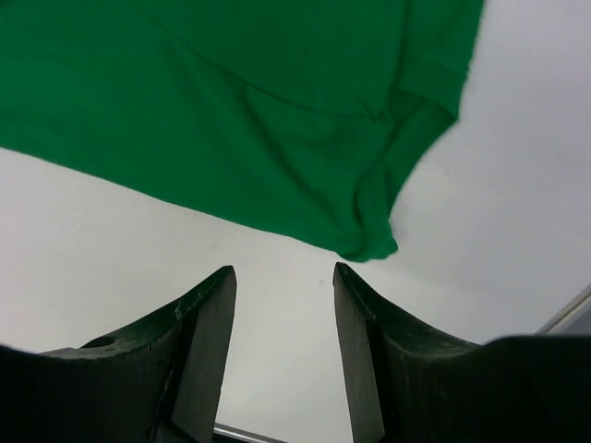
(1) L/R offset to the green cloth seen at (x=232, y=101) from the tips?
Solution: Roughly 3.4 centimeters to the left.
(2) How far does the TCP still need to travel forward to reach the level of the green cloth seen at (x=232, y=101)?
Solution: Roughly 12.1 centimeters.
